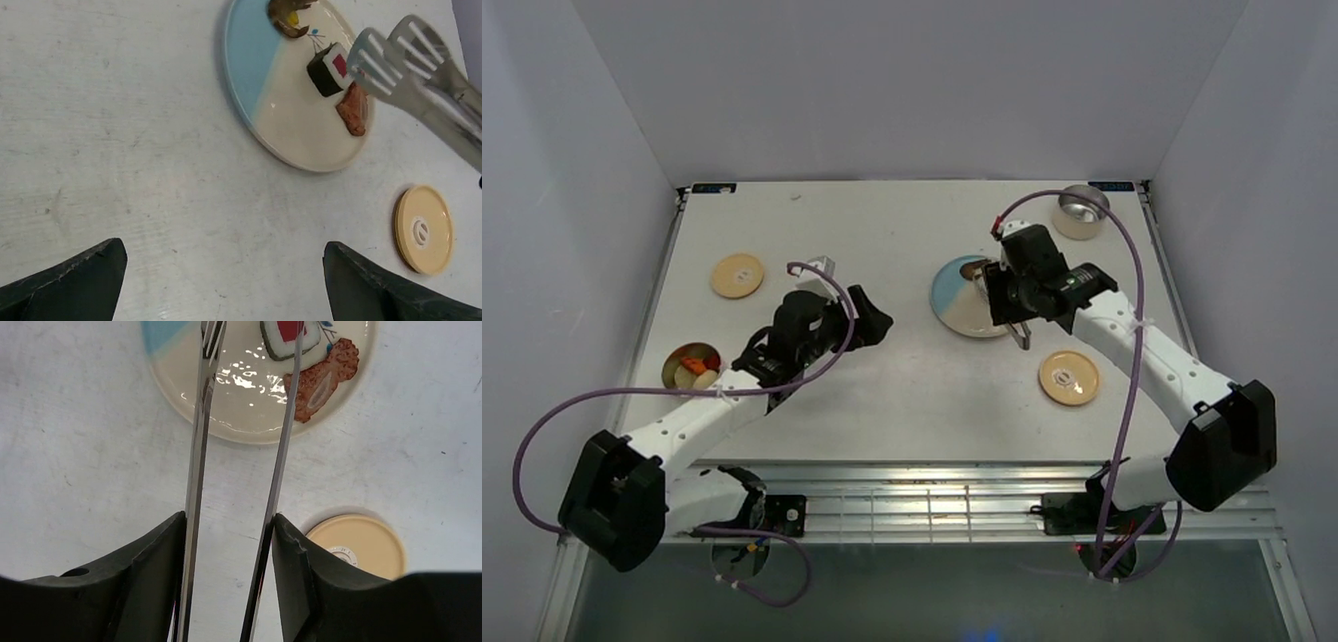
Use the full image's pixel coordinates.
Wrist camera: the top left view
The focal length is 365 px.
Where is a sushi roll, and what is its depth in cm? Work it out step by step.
Position in the image: (328, 69)
Opposite edges: (320, 51), (343, 90)
Span in pixels = √((343 − 320)² + (90 − 51)²) = 45 px
Actual span ≈ 4.7 cm
Distance = focal length × actual span / span in pixels = 365 × 4.7 / 45 = 38.1 cm
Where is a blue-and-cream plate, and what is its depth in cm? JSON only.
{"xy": [251, 66], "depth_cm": 34.1}
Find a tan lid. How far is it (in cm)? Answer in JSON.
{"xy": [424, 230], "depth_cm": 45.6}
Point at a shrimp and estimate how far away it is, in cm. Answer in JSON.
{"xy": [293, 5], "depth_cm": 37.1}
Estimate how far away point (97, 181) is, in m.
0.259
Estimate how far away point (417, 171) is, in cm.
48.8
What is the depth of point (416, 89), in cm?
26.4
